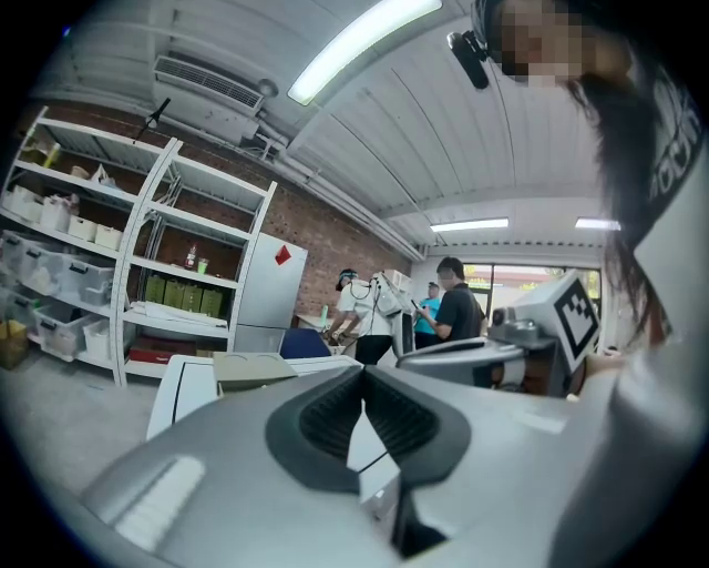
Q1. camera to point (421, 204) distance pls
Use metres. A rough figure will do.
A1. 2.5 m

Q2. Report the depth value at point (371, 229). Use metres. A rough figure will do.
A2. 3.1 m

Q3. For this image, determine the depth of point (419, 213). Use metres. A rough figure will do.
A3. 2.6 m

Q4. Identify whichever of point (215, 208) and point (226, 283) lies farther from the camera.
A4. point (215, 208)

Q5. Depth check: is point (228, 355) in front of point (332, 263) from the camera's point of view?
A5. yes

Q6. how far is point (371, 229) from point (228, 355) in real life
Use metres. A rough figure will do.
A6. 3.0 m

